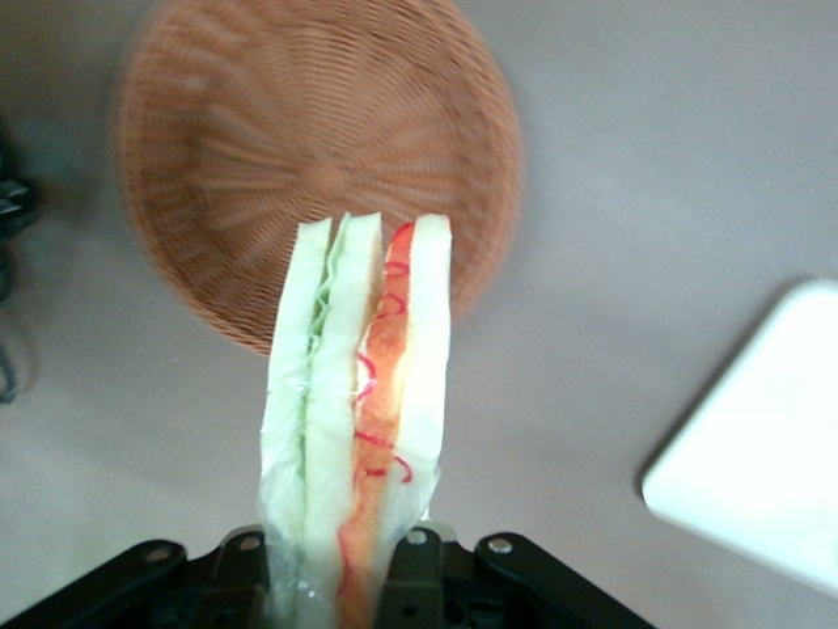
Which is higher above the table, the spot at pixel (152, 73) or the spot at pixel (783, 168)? The spot at pixel (152, 73).
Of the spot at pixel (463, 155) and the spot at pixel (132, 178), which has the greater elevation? The spot at pixel (132, 178).
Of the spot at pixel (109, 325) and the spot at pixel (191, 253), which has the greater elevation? The spot at pixel (191, 253).
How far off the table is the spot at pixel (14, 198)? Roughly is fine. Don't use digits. Twenty-five millimetres.
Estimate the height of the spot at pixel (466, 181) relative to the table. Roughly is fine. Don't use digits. Twenty millimetres.
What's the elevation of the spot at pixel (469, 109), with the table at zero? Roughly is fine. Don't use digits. Thirty-two millimetres.
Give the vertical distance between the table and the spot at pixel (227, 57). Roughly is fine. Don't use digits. Seventeen millimetres.
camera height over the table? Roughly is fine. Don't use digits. Four hundred twenty-eight millimetres.
